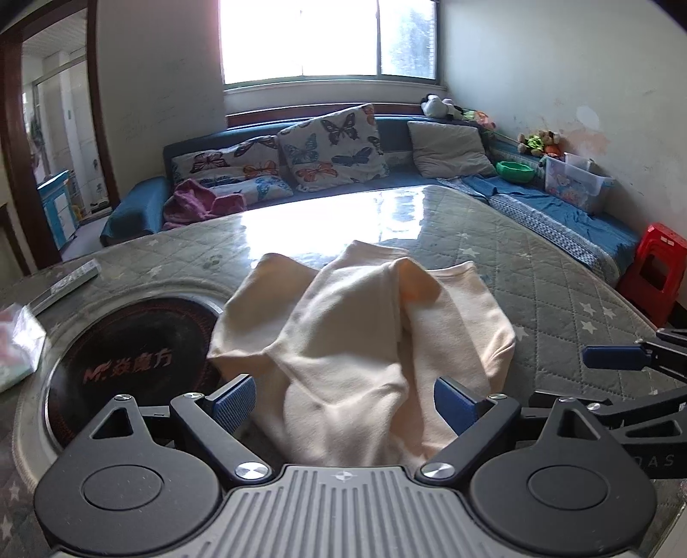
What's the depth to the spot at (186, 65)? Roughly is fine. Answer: 1.3 meters
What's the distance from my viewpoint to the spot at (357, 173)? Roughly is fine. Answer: 1.8 meters
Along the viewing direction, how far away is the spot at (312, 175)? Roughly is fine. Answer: 1.7 meters
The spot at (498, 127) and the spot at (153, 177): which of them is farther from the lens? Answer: The spot at (498, 127)
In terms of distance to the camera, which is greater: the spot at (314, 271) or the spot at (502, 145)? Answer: The spot at (502, 145)
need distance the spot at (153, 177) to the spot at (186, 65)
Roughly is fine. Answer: 0.7 meters
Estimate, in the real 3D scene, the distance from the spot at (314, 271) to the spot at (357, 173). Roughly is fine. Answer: 1.6 meters
